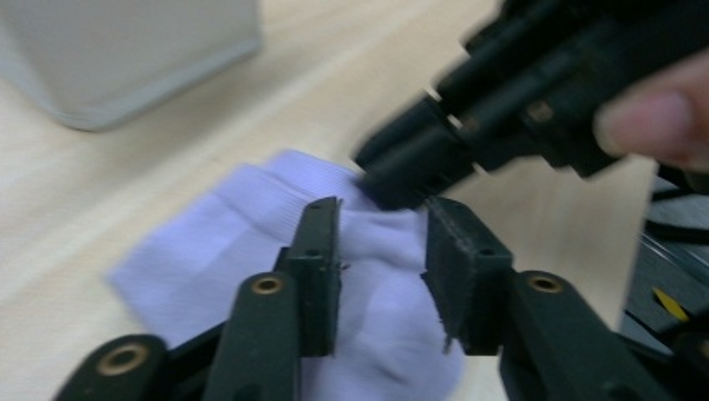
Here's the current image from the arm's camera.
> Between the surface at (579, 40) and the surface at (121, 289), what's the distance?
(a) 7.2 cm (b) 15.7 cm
b
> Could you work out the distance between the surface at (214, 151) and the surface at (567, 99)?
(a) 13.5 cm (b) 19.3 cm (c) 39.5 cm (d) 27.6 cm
a
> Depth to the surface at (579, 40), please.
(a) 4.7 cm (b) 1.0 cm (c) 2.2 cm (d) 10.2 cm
d
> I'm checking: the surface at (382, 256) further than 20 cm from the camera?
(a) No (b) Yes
a
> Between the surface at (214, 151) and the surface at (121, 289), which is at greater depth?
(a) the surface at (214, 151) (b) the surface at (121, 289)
a
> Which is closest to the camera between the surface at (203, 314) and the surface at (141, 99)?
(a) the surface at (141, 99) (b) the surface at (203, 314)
b
